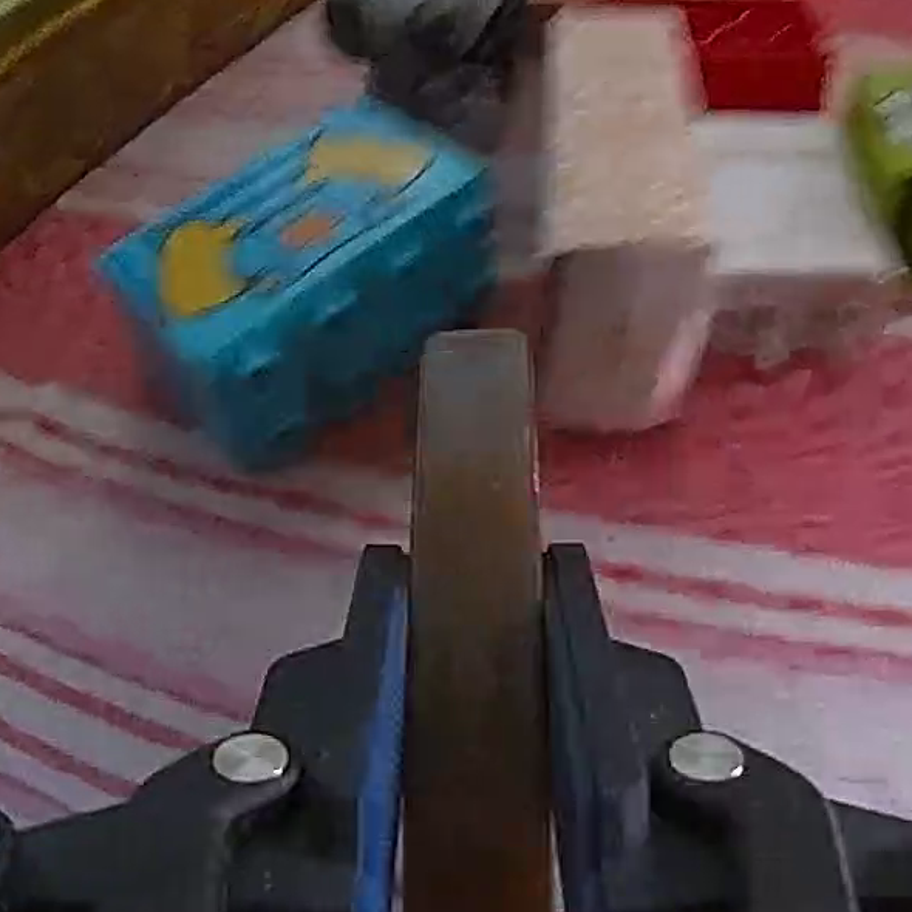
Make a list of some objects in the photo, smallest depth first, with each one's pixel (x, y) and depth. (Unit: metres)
- white toy block: [626, 248]; 0.136 m
- blue toy block: [271, 305]; 0.150 m
- white toy block: [801, 266]; 0.158 m

